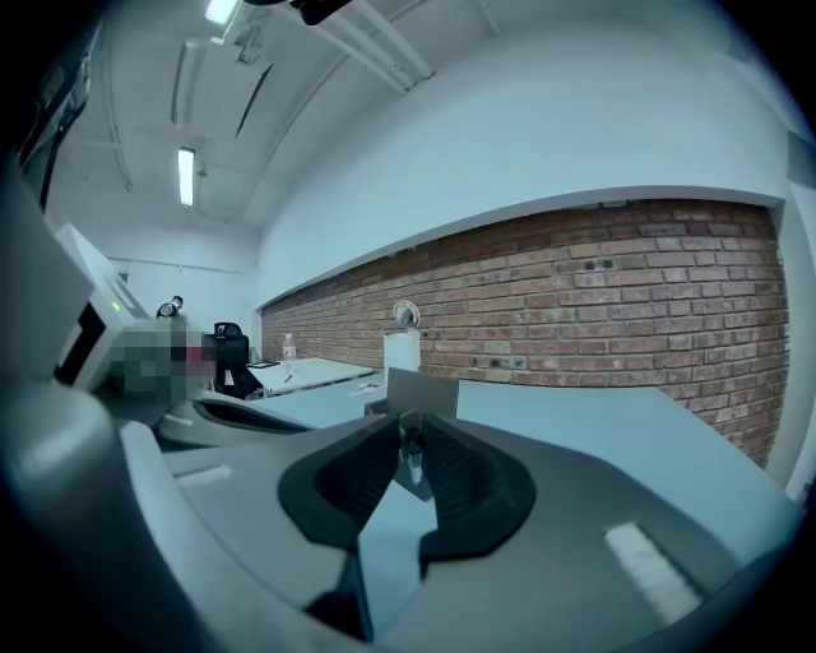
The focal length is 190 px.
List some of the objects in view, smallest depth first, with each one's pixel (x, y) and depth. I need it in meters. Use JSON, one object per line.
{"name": "gray box", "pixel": [407, 390], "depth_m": 0.319}
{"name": "clear plastic bottle", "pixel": [288, 343], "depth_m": 0.930}

